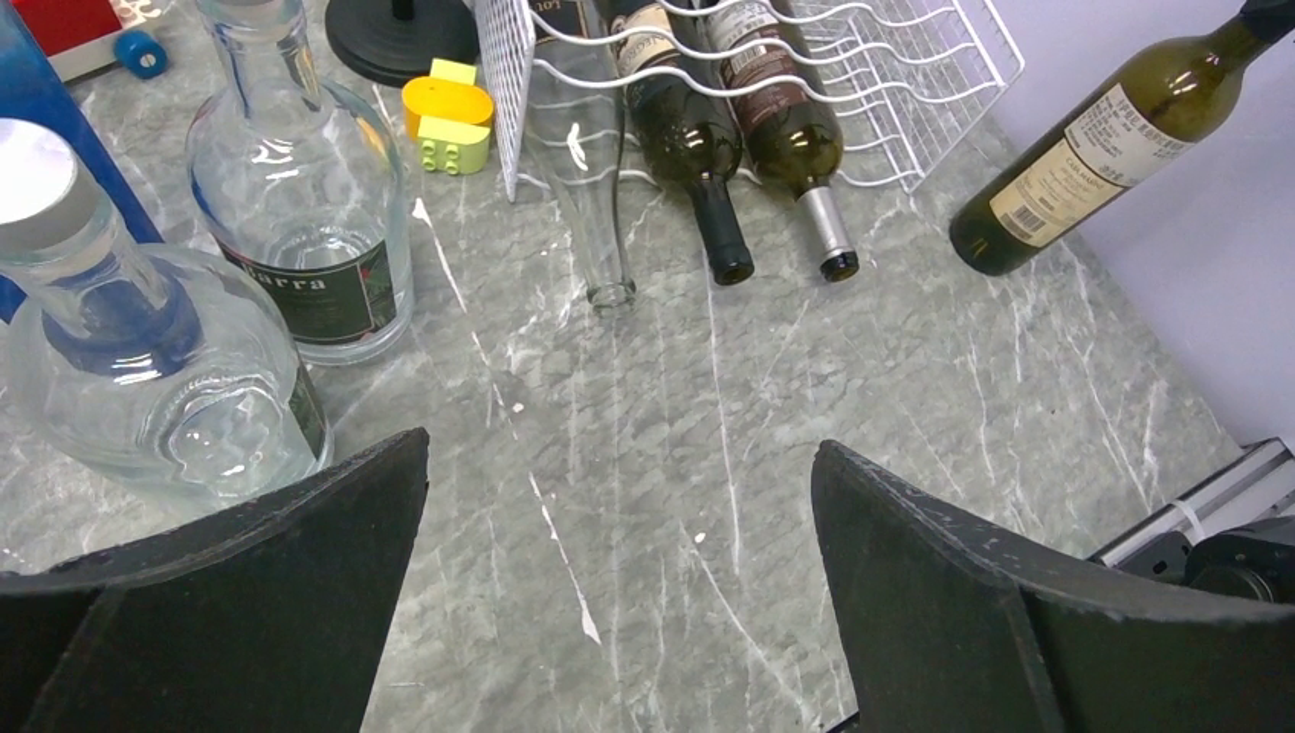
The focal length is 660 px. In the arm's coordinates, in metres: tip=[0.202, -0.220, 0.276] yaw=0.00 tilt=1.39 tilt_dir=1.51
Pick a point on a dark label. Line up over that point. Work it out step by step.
Dark label: pixel (335, 301)
Spot straight below the gripper: (498, 609)
Error right in the image ≈ -0.106 m
Error up in the image ≈ 0.133 m
Image right, in the arm's axes = (cos(yaw), sin(yaw)) = (cos(0.00), sin(0.00)) = (1.000, 0.000)
Image up, in the arm's axes = (-sin(yaw), cos(yaw)) = (0.000, 1.000)
Move = error right × image right + error up × image up = -0.106 × (1.000, 0.000) + 0.133 × (0.000, 1.000) = (-0.106, 0.133) m
New position = tip + move = (0.202, -0.220) + (-0.106, 0.133) = (0.096, -0.087) m
Length of the move = √((-0.106)² + 0.133²) = 0.170 m
Lined up already (within 0.02 m)? 0.170 ≥ 0.02, so no
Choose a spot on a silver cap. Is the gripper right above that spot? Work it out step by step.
Silver cap: pixel (51, 194)
Spot straight below the gripper: (498, 609)
Error right in the image ≈ -0.143 m
Error up in the image ≈ 0.060 m
Image right, in the arm's axes = (cos(yaw), sin(yaw)) = (cos(0.00), sin(0.00)) = (1.000, 0.000)
Image up, in the arm's axes = (-sin(yaw), cos(yaw)) = (0.000, 1.000)
Move = error right × image right + error up × image up = -0.143 × (1.000, 0.000) + 0.060 × (0.000, 1.000) = (-0.143, 0.060) m
New position = tip + move = (0.202, -0.220) + (-0.143, 0.060) = (0.059, -0.160) m
Length of the move = √((-0.143)² + 0.060²) = 0.155 m
Lined up (within 0.02 m)? 0.155 ≥ 0.02, so no
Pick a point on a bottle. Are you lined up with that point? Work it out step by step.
Bottle: pixel (293, 159)
Spot straight below the gripper: (498, 609)
Error right in the image ≈ -0.122 m
Error up in the image ≈ 0.158 m
Image right, in the arm's axes = (cos(yaw), sin(yaw)) = (cos(0.00), sin(0.00)) = (1.000, 0.000)
Image up, in the arm's axes = (-sin(yaw), cos(yaw)) = (0.000, 1.000)
Move = error right × image right + error up × image up = -0.122 × (1.000, 0.000) + 0.158 × (0.000, 1.000) = (-0.122, 0.158) m
New position = tip + move = (0.202, -0.220) + (-0.122, 0.158) = (0.080, -0.062) m
Length of the move = √((-0.122)² + 0.158²) = 0.200 m
Lined up (within 0.02 m)? 0.200 ≥ 0.02, so no
